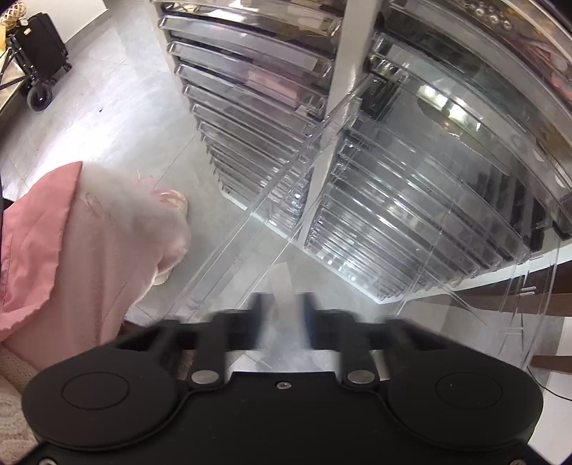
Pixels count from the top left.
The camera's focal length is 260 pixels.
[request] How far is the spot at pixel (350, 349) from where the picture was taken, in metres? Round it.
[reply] It's 0.07 metres away.
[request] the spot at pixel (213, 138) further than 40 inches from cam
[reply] no
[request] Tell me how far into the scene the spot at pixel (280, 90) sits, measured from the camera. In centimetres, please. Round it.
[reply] Roughly 27 centimetres from the viewpoint.
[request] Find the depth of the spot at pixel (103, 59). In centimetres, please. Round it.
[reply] It's about 106 centimetres away.
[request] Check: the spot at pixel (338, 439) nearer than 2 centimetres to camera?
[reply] no
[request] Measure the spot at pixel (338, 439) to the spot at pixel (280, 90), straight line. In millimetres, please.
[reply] About 311 millimetres apart.
